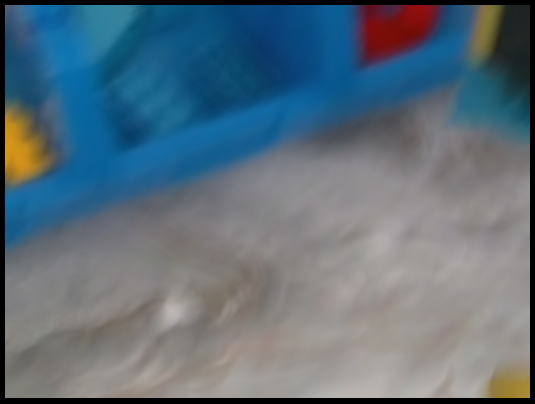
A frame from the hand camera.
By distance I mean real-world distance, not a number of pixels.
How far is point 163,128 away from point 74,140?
approx. 0.085 metres
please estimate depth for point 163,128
approx. 0.437 metres
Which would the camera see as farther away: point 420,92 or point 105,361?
point 420,92
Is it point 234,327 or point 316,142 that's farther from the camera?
point 316,142
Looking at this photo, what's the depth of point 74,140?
approx. 0.360 metres
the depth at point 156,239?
approx. 0.429 metres
